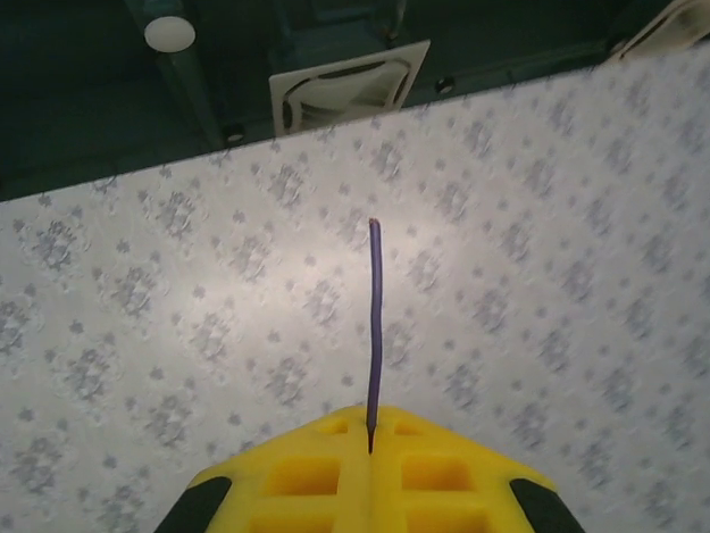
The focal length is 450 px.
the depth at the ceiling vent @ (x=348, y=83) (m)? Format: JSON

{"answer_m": 2.383}

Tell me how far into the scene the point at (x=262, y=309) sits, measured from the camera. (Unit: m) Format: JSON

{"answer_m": 0.455}

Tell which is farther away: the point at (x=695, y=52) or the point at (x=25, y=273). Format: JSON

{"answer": "point at (x=695, y=52)"}

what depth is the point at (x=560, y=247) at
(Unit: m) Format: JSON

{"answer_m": 0.517}

